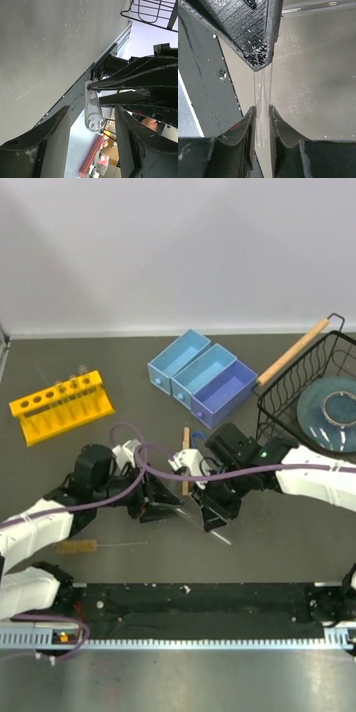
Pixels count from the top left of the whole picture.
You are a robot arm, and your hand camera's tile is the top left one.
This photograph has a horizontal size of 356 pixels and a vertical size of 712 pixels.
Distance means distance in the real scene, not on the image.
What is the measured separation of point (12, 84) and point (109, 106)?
11.4 centimetres

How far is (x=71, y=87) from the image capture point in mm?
371

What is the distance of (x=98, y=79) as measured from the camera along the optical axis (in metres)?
0.489

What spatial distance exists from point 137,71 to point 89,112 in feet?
0.240

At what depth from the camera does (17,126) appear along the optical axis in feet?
0.789

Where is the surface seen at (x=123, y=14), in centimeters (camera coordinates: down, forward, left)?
(-23.7, 56.2, -10.9)

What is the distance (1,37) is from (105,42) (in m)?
0.363

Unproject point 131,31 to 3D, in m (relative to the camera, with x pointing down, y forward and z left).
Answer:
(-0.255, 0.778, -0.187)

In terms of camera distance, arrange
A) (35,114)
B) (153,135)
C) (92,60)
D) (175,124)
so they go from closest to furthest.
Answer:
(153,135) → (175,124) → (35,114) → (92,60)

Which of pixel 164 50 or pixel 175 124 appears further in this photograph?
pixel 164 50

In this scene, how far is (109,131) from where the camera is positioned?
3.376 ft

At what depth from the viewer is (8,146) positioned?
0.224ft

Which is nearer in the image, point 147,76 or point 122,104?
point 147,76

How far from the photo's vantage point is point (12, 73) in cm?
20.0

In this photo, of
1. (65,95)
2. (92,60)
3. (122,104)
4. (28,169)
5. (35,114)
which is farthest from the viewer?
(92,60)

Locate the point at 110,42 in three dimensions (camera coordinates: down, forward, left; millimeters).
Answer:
(-144, 542, -66)

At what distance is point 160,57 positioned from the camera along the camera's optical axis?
17.9 cm

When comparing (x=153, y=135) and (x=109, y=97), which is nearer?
(x=153, y=135)

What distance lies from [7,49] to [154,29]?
69.6 cm

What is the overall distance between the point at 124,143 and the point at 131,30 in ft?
2.459

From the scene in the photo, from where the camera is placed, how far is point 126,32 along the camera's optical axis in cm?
71.5

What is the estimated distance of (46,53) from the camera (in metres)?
0.247

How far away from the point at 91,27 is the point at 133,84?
8.99 inches
